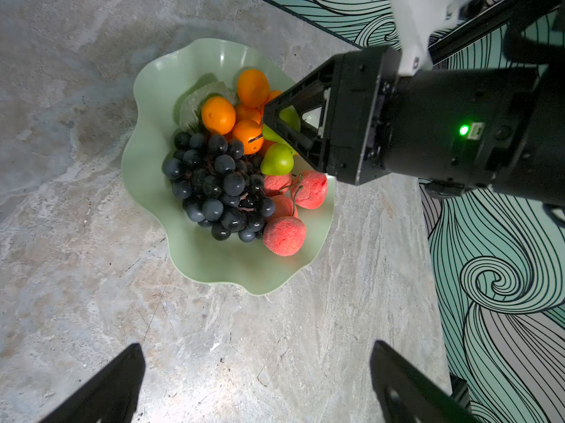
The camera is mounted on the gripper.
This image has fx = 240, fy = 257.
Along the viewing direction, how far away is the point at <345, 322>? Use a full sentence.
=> The point at <345, 322> has a depth from the camera of 15 inches.
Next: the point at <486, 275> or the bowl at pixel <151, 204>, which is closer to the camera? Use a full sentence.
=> Of the point at <486, 275> and the bowl at pixel <151, 204>, the shallower in depth is the bowl at pixel <151, 204>.
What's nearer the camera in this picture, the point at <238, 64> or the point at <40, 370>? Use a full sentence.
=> When the point at <238, 64> and the point at <40, 370> are compared by distance to the camera, the closer is the point at <40, 370>.
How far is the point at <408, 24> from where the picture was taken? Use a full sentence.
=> From the viewpoint of this photo, the point at <408, 24> is 5 inches away.
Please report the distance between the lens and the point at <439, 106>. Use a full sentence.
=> From where the picture was taken, the point at <439, 106> is about 5 inches away.
